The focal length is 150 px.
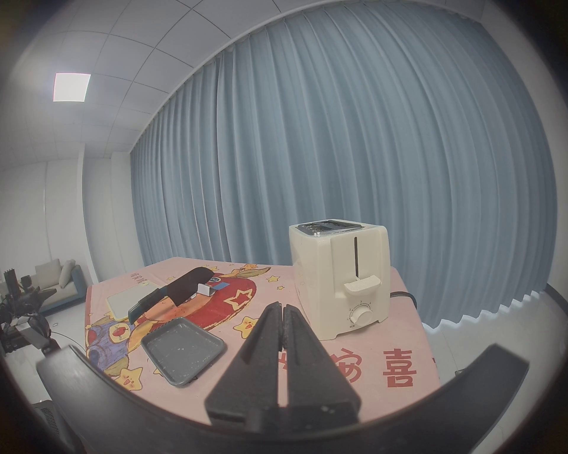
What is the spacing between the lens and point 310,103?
0.84 metres

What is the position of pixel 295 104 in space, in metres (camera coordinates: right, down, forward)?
(0.082, -0.866, 0.906)

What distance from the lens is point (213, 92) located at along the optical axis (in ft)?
3.79

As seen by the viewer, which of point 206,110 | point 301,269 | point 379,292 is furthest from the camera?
point 206,110

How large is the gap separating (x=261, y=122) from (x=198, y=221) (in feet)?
3.71

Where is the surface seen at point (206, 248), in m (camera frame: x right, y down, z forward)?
(-0.808, 0.219, 1.488)

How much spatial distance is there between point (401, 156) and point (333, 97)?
1.847 ft

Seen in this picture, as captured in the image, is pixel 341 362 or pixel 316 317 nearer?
pixel 341 362

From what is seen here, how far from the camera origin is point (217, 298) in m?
0.36

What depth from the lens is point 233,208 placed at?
1234 mm

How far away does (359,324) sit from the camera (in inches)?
7.16

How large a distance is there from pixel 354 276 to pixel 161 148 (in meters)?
2.70

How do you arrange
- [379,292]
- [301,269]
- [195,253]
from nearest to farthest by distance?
[379,292], [301,269], [195,253]

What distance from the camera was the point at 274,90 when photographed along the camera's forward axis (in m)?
0.92

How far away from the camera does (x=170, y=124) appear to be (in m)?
1.56

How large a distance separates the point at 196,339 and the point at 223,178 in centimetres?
121.8

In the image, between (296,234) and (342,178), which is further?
(342,178)

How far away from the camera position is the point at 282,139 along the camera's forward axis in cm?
95.7

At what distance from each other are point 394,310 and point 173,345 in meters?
0.40

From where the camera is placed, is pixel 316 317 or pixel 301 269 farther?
pixel 301 269

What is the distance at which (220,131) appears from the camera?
1156 mm

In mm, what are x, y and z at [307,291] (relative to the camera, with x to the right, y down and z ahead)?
(37, 101, 227)

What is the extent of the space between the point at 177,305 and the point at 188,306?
0.123 feet
